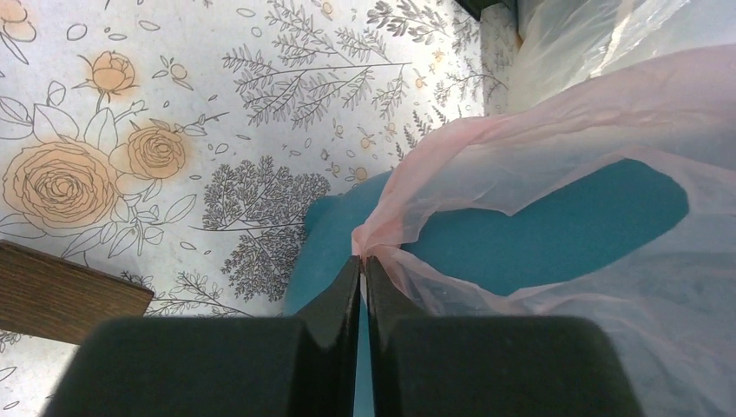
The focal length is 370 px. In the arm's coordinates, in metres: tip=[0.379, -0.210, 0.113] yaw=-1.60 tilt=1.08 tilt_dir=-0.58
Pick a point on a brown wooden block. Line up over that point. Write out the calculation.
Brown wooden block: pixel (60, 297)
Going straight down, the gripper lands at: (243, 240)
Error right in the image ≈ -0.087 m
Error up in the image ≈ -0.018 m
Image right, in the arm's axes = (cos(yaw), sin(yaw)) = (cos(-1.60), sin(-1.60)) = (-0.029, -1.000)
Image up, in the arm's axes = (-sin(yaw), cos(yaw)) = (1.000, -0.029)
Move = error right × image right + error up × image up = -0.087 × (-0.029, -1.000) + (-0.018) × (1.000, -0.029) = (-0.015, 0.088) m
Target = tip + move = (0.379, -0.210) + (-0.015, 0.088) = (0.364, -0.122) m
Distance to move = √((-0.015)² + 0.088²) = 0.089 m
Lined up before moving (within 0.02 m)? 0.089 ≥ 0.02, so no
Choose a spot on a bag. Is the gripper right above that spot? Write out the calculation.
Bag: pixel (588, 36)
Going straight down, the gripper lands at: (243, 240)
Error right in the image ≈ 0.279 m
Error up in the image ≈ 0.175 m
Image right, in the arm's axes = (cos(yaw), sin(yaw)) = (cos(-1.60), sin(-1.60)) = (-0.029, -1.000)
Image up, in the arm's axes = (-sin(yaw), cos(yaw)) = (1.000, -0.029)
Move = error right × image right + error up × image up = 0.279 × (-0.029, -1.000) + 0.175 × (1.000, -0.029) = (0.167, -0.284) m
Target = tip + move = (0.379, -0.210) + (0.167, -0.284) = (0.546, -0.494) m
Distance to move = √(0.167² + (-0.284)²) = 0.329 m
Lined up (within 0.02 m)? 0.329 ≥ 0.02, so no
